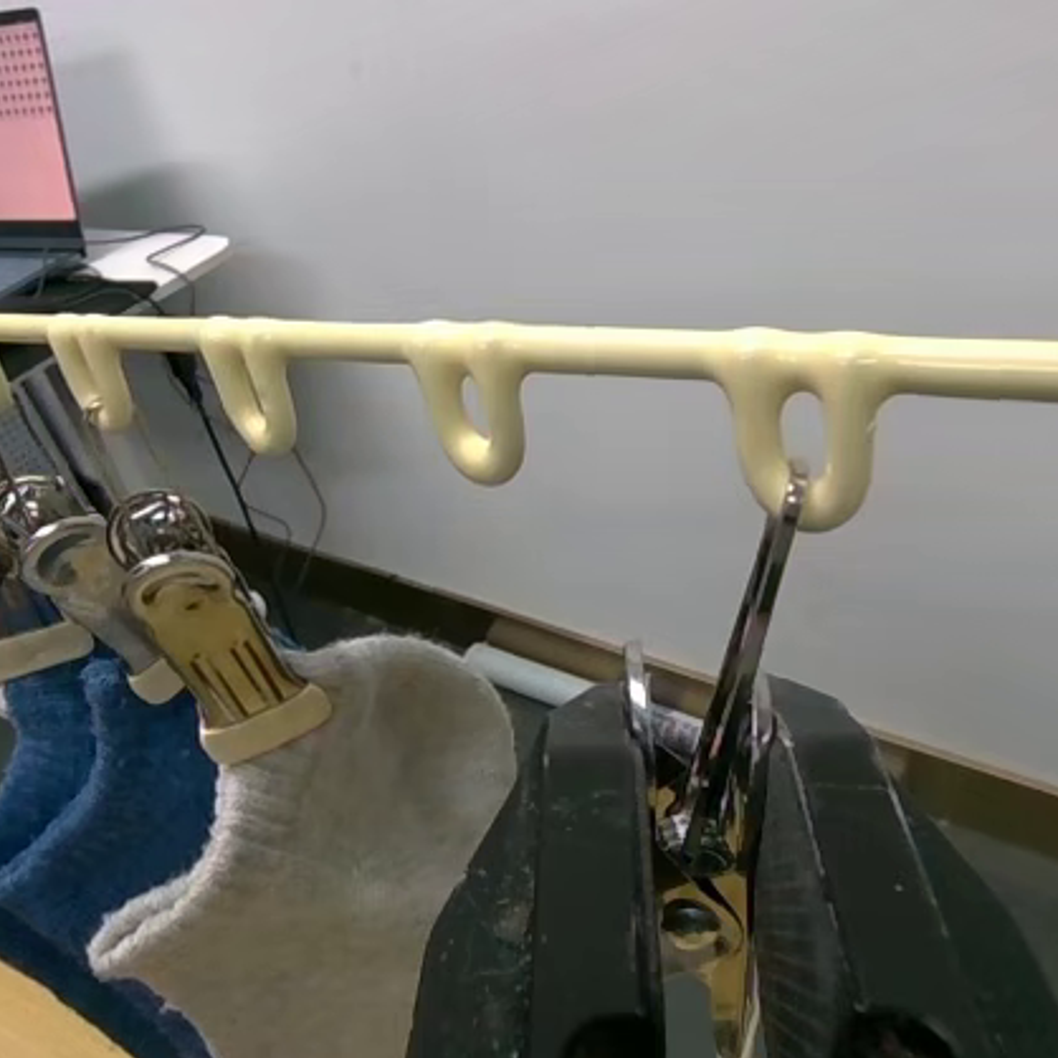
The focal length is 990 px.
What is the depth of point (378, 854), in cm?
18.1
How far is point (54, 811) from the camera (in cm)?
19.7
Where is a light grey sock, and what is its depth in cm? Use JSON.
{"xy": [287, 942], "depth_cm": 17.2}
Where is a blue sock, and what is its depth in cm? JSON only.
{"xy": [51, 758], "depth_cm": 19.7}
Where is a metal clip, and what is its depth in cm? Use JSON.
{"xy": [186, 593], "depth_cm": 15.0}
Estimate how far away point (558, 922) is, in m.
0.066
